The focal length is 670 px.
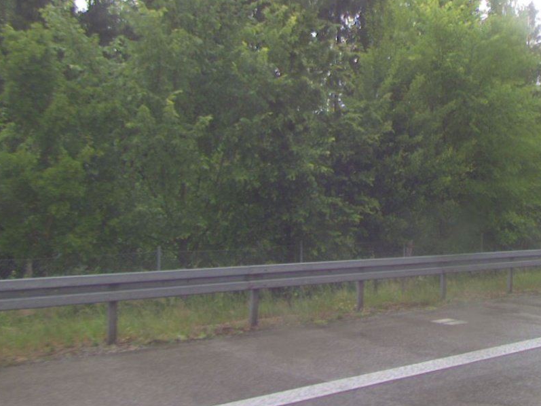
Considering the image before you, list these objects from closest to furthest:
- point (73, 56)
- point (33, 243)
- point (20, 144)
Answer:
point (20, 144) < point (33, 243) < point (73, 56)

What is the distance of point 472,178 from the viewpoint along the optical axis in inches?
623

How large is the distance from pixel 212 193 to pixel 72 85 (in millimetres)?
2859

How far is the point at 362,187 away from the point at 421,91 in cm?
276

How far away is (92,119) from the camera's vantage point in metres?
11.0

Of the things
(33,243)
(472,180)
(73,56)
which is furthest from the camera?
(472,180)

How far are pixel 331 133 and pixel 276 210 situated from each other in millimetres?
1756

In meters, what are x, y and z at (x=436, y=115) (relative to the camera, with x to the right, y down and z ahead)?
(3.76, -1.90, 15.02)

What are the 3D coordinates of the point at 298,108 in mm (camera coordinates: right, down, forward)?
(534, -1683, 12461)

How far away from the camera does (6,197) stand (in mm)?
10450

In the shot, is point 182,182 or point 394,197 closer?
point 182,182

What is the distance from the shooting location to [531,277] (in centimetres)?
1456

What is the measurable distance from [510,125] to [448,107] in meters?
3.49

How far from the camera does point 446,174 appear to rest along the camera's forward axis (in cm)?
1424

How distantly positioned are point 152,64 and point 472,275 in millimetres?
8903

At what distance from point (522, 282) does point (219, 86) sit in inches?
283

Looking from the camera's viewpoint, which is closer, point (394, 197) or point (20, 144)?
point (20, 144)

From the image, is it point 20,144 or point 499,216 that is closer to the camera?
point 20,144

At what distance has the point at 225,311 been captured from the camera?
11052mm

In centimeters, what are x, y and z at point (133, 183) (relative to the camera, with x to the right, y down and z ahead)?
(-242, -33, 1221)

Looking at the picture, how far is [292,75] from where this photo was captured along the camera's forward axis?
1225cm

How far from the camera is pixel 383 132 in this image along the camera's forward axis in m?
14.6

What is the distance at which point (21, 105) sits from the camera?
416 inches
